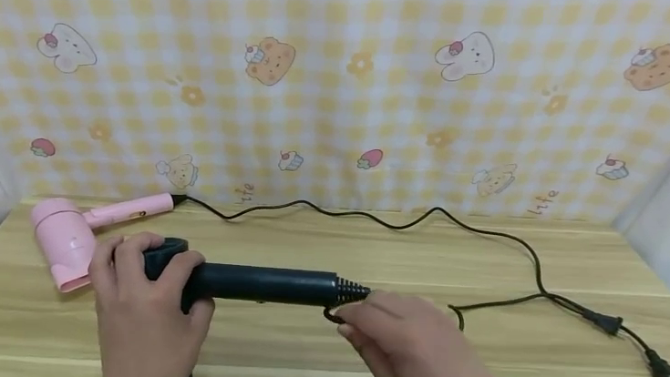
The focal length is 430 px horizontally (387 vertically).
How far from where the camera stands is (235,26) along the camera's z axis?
0.494 m

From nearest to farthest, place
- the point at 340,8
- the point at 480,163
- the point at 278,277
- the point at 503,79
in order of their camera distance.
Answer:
the point at 278,277 < the point at 340,8 < the point at 503,79 < the point at 480,163

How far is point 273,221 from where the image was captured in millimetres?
676

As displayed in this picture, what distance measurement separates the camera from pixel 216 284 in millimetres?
365

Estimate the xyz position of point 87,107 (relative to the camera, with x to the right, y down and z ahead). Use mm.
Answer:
(-348, -126, 557)

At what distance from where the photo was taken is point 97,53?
0.499m

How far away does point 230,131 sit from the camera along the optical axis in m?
0.606

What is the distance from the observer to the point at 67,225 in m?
0.535

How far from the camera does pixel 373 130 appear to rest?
2.041 feet

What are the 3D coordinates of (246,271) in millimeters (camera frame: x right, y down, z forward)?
(-79, 82, 372)

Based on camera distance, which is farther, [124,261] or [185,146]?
[185,146]

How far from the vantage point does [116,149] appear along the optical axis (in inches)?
24.05

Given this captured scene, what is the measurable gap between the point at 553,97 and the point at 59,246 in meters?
0.692

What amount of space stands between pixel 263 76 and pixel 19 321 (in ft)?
1.493

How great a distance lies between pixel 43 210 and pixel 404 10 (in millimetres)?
555

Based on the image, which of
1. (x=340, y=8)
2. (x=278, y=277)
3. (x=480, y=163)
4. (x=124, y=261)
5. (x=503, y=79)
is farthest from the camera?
(x=480, y=163)

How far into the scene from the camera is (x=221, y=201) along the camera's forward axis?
0.694m

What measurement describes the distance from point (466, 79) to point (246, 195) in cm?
37.9

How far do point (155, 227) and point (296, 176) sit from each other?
239 millimetres

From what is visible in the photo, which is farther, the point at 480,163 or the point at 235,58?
the point at 480,163

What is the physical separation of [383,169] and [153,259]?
0.414 meters

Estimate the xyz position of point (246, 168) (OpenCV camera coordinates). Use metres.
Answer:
(-0.140, -0.035, 0.655)

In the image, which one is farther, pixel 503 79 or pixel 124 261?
pixel 503 79
